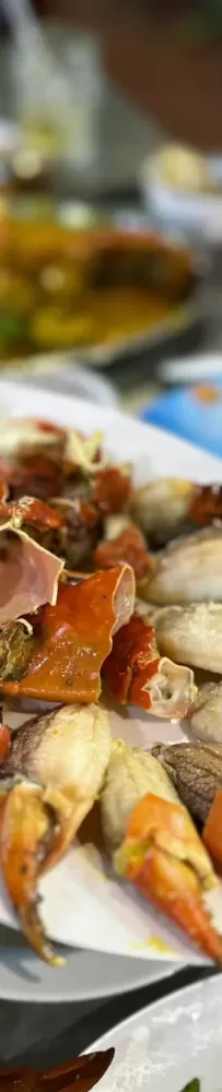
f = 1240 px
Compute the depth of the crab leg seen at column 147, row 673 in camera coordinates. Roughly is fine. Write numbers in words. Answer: Forty-nine centimetres
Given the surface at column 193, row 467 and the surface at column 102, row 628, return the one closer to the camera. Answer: The surface at column 102, row 628
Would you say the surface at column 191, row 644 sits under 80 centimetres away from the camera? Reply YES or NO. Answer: YES
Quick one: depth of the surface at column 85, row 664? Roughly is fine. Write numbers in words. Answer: Forty-nine centimetres
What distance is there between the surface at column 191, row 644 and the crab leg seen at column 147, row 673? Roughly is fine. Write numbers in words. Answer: Three centimetres
